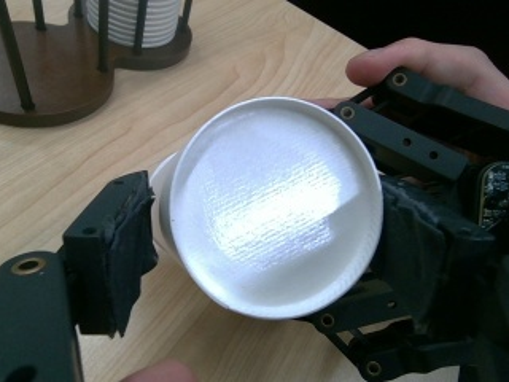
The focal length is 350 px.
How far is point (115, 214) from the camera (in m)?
0.08
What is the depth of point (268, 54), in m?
0.36
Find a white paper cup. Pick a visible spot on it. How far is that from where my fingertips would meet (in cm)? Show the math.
Where the fingertips would meet: pixel (252, 214), depth ≈ 11.4 cm
White paper cup: pixel (268, 209), depth ≈ 9.4 cm
Forward = object depth - fingertip depth = 9.4 - 11.4 = -2.0 cm
Right of the fingertips ≈ 0.3 cm
Down from the fingertips ≈ -0.3 cm
Total distance = √(forward² + right² + down²) = √((-2.0)² + 0.3² + (-0.3)²) = 2.0 cm
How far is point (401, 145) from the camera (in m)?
0.12
